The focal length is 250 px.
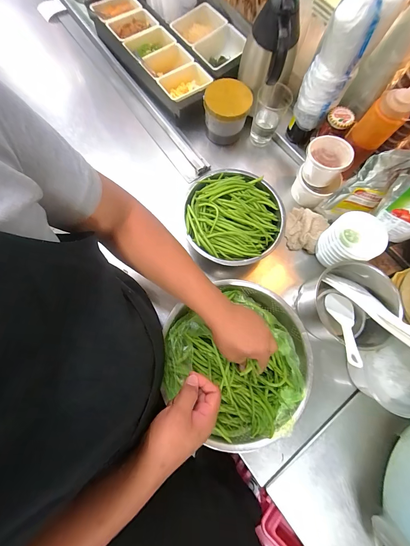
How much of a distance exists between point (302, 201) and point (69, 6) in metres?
0.997

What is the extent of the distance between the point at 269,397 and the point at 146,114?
803mm

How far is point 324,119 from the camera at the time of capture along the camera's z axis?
599 millimetres

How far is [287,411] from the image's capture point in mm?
496

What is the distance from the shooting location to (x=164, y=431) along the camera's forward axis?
1.109 ft

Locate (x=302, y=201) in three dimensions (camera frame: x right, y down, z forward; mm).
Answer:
(260, -194, 664)

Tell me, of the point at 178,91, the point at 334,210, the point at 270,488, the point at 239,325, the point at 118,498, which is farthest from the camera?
the point at 178,91

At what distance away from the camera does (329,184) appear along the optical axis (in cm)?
61.7

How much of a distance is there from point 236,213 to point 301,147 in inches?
12.98

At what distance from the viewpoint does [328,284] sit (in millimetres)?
574

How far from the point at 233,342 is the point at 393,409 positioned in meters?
0.351

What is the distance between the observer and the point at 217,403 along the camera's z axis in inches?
15.40

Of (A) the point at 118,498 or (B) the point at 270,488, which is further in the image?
(B) the point at 270,488

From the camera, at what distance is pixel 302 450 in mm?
559

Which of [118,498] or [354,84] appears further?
[354,84]

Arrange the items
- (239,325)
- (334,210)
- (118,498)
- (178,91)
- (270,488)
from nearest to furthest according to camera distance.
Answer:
(118,498) → (239,325) → (270,488) → (334,210) → (178,91)

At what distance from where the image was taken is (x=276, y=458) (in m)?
0.553

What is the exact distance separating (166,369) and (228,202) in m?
0.378

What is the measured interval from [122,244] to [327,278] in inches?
17.67

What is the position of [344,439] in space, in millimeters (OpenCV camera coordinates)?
(300, 354, 579)

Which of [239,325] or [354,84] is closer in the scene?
[239,325]

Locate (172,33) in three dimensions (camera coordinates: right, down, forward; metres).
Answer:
(-0.094, -0.700, 0.670)

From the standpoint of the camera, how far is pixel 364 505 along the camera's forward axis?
54.2cm
